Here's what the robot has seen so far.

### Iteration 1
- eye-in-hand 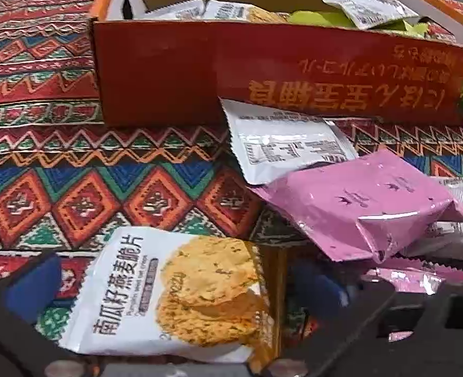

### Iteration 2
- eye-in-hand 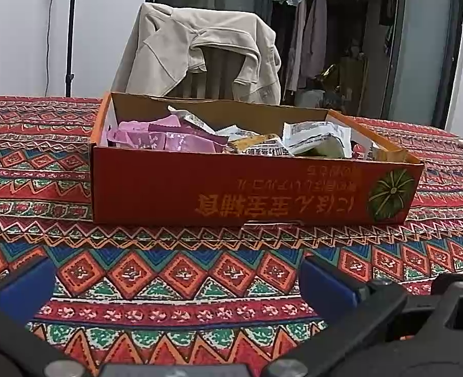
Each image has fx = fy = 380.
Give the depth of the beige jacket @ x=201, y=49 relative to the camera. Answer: ~1253 mm
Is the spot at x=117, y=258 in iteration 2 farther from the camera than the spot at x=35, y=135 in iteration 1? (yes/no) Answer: yes
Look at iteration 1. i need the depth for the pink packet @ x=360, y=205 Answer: ~153 mm
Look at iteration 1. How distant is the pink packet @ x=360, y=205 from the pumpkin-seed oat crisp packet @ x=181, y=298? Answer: ~81 mm
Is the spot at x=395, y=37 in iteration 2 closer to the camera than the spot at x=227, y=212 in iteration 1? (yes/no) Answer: no
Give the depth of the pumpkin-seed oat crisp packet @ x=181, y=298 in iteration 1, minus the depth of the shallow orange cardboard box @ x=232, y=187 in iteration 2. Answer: -195 mm
